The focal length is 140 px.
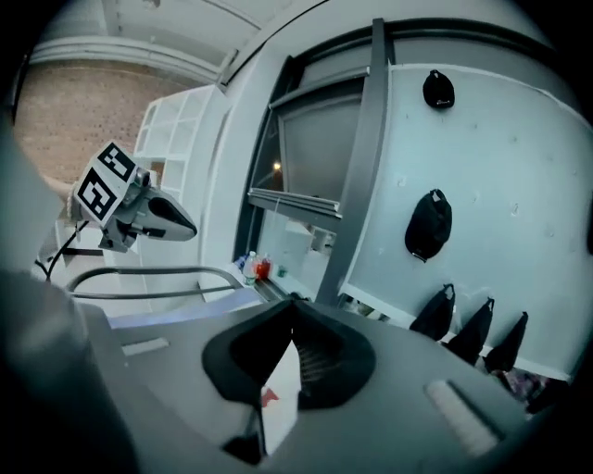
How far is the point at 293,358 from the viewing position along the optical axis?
55.2 cm

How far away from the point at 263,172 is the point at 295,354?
1.25 meters

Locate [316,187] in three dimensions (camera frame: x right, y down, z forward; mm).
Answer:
(152, -288, 916)

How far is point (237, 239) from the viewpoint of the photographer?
117.7 cm

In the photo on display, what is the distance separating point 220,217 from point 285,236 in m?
0.54

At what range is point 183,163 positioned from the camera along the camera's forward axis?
3.337 ft

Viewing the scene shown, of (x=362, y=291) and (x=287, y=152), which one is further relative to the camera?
(x=287, y=152)

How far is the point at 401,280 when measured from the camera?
1.502 feet

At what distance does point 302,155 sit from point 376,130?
60.8cm

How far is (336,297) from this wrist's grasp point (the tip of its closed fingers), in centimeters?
55.7

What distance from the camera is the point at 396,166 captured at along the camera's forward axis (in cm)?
48.3

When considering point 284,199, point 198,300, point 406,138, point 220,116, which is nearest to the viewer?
point 406,138

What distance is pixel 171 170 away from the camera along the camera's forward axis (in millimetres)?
922

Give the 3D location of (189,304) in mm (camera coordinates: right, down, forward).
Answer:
(-968, 689, 1034)

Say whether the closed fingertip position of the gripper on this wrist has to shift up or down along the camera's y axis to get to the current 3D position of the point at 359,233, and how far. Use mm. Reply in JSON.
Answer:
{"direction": "up", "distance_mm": 38}

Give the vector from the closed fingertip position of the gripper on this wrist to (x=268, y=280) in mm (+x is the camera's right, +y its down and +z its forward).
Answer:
(-200, 358, 975)

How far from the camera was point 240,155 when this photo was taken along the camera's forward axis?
994mm

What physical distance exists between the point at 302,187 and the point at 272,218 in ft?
1.28

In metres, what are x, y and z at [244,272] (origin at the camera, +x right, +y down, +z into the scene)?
(-0.341, 0.293, 0.908)

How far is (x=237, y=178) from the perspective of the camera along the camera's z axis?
1040 mm

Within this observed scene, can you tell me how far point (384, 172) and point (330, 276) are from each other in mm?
503

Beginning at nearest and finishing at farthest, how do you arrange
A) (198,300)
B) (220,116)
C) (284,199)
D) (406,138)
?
(406,138) < (284,199) < (220,116) < (198,300)

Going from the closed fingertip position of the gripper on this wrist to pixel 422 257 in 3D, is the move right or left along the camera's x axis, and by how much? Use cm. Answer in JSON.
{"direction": "right", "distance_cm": 47.0}

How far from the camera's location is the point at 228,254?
3.864 feet

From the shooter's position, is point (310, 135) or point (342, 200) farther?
point (310, 135)

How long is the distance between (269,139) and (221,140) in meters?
0.38

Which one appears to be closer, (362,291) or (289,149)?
(362,291)
